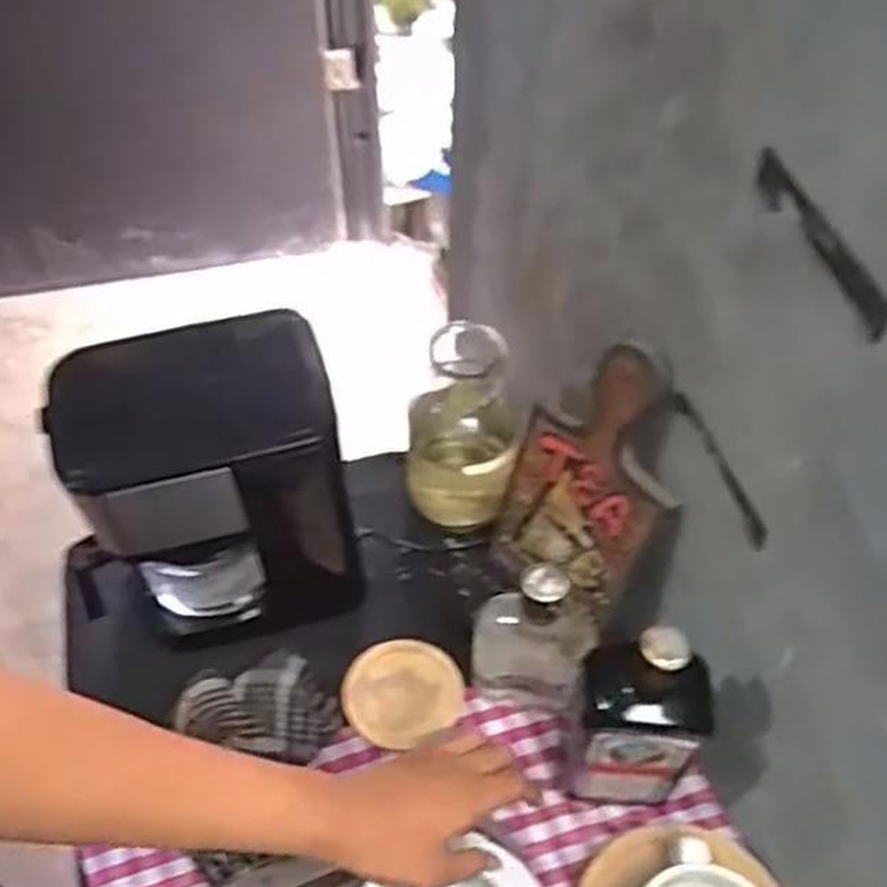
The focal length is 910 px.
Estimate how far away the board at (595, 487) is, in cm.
72.3
